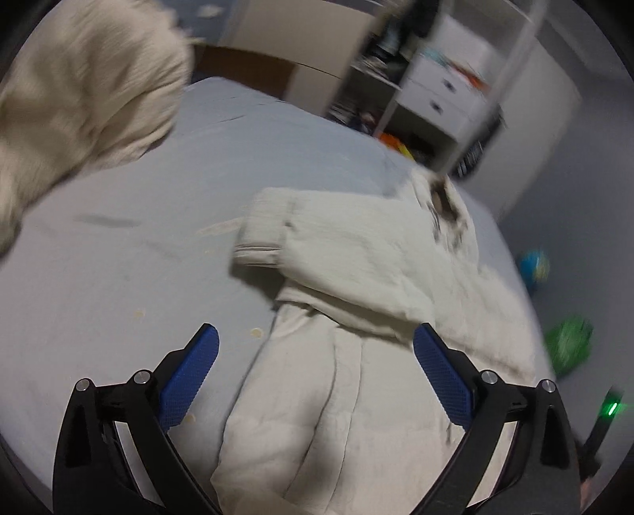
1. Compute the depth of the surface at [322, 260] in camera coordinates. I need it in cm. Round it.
It's about 24 cm away.
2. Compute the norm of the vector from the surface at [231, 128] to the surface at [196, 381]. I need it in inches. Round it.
Estimated: 27 in.
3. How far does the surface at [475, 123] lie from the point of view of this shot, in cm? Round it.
Estimated at 118 cm.
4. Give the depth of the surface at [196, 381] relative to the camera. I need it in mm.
82 mm, roughly.
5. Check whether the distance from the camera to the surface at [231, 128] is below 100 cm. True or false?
True.
